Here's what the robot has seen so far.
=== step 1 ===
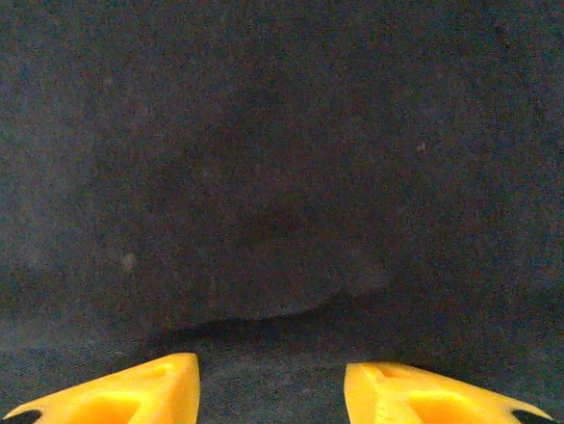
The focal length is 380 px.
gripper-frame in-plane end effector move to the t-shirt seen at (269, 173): Left by 0.00 metres, up by 0.05 metres.
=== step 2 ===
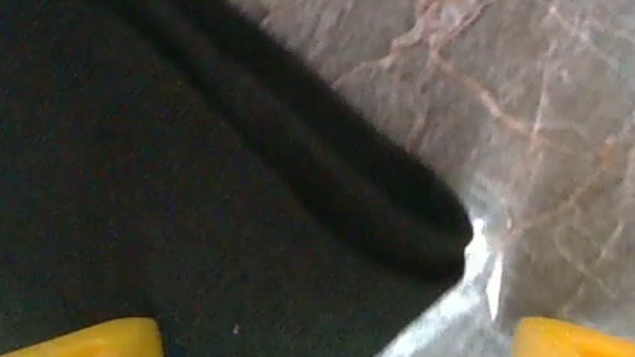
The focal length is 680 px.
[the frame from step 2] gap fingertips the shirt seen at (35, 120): 0.05 metres.
